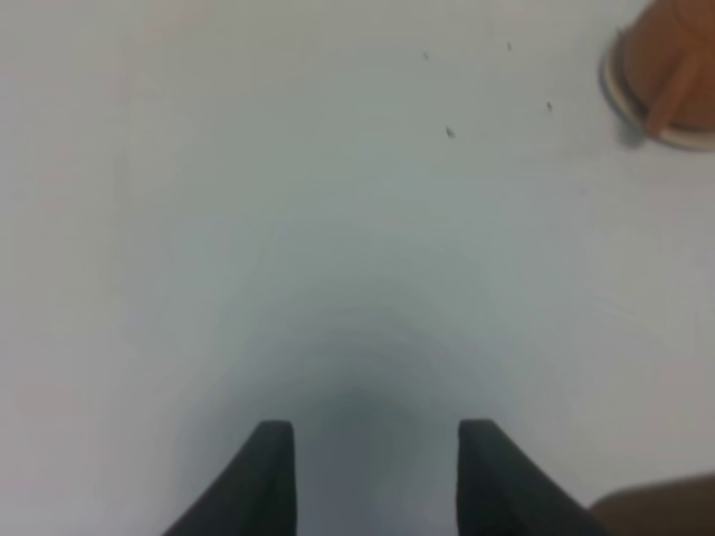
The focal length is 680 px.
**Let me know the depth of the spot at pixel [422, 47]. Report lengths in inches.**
Its depth is about 11.9 in.

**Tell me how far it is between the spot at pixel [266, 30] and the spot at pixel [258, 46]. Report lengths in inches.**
Roughly 0.4 in in a straight line.

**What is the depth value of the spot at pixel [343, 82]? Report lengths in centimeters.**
It's 29.6 cm away.

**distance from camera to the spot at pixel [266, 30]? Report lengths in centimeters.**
The camera is 31.1 cm from the spot at pixel [266, 30].

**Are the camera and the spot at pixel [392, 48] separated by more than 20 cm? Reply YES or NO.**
YES

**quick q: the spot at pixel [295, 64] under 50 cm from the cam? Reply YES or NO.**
YES

